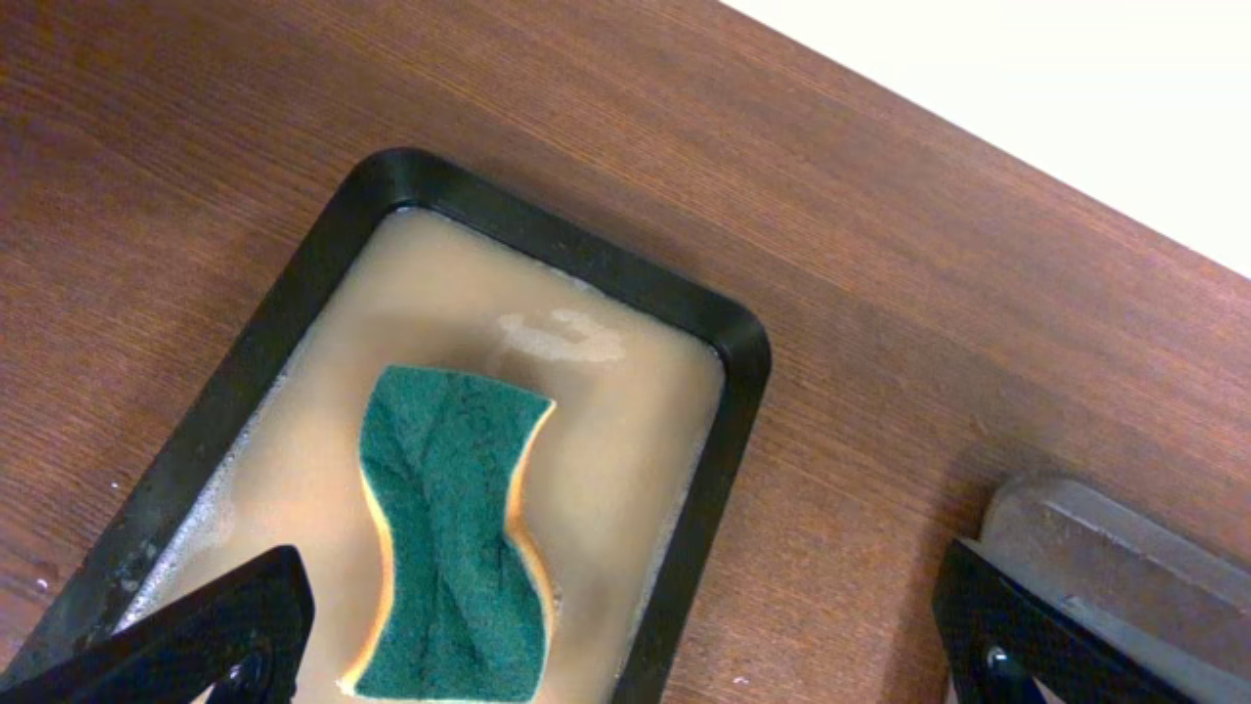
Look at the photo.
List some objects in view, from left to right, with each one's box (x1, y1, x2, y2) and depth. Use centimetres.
1. black tray: [0, 149, 770, 702], 20.5 cm
2. green cloth: [356, 366, 553, 702], 23.4 cm

